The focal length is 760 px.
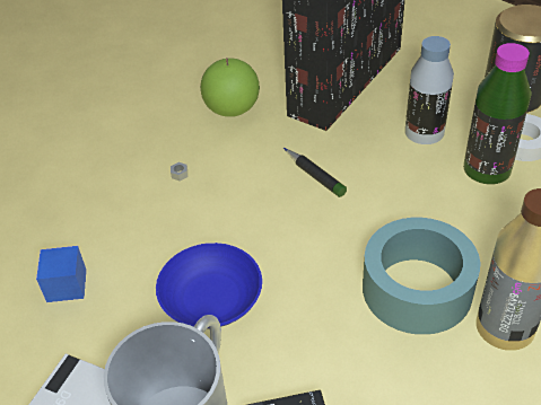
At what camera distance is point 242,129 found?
0.94 meters

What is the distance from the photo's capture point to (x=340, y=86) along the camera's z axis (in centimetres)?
91.2

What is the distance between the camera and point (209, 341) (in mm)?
604

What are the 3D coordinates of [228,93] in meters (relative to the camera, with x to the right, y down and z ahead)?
(-0.050, -0.131, 0.909)

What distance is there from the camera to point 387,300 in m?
0.70

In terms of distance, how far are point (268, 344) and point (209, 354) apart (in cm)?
11.2

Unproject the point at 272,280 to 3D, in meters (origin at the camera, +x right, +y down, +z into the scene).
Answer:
(0.002, 0.080, 0.772)

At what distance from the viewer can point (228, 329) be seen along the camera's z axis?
0.73 meters

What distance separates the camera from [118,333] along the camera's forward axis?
73.5 cm

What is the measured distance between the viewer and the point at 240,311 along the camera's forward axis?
0.73 m

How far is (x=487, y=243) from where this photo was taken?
2.604 feet

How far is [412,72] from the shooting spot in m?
0.85

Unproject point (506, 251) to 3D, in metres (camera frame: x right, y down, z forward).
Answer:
(0.193, 0.040, 0.627)
